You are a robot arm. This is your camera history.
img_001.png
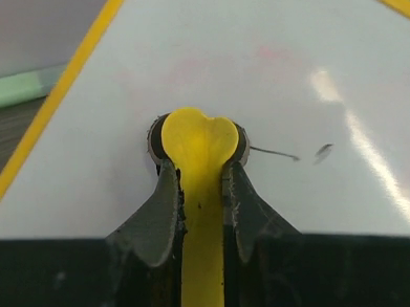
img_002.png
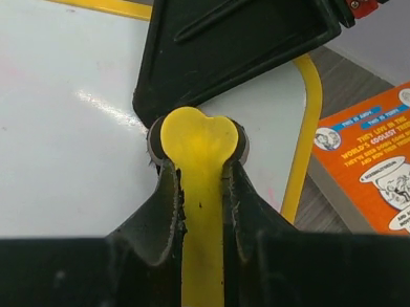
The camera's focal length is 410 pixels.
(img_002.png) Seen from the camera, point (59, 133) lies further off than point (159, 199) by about 3 inches.
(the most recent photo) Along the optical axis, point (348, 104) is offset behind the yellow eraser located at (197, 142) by 9 inches.
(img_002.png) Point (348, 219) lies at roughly 12 inches from the camera.
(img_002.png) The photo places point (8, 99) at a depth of 7 inches.
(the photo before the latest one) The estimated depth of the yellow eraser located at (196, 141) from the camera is 5 inches.
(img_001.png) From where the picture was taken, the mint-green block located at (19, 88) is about 13 inches away.
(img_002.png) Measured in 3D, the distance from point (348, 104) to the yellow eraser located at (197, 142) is 11 inches.
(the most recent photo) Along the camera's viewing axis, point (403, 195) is 12 inches out.
